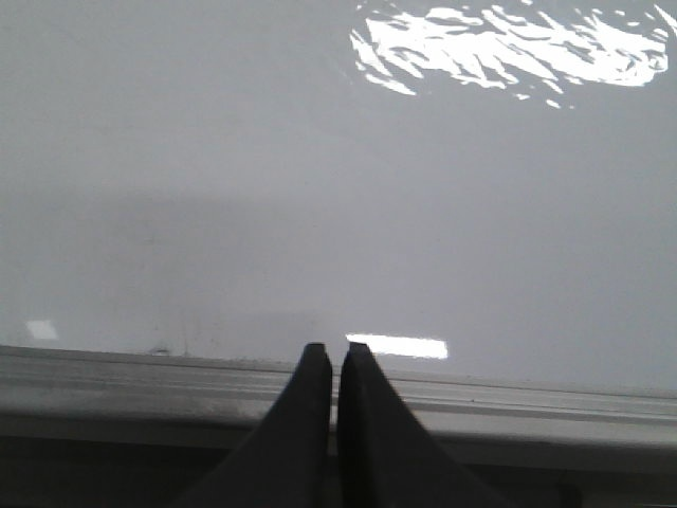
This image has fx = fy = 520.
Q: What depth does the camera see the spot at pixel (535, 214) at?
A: 18.4 cm
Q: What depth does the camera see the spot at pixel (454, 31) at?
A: 19.0 cm
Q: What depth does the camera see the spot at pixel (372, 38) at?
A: 18.8 cm
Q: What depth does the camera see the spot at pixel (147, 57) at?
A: 18.5 cm
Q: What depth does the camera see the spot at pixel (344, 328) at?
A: 18.0 cm
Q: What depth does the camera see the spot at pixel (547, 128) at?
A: 18.7 cm
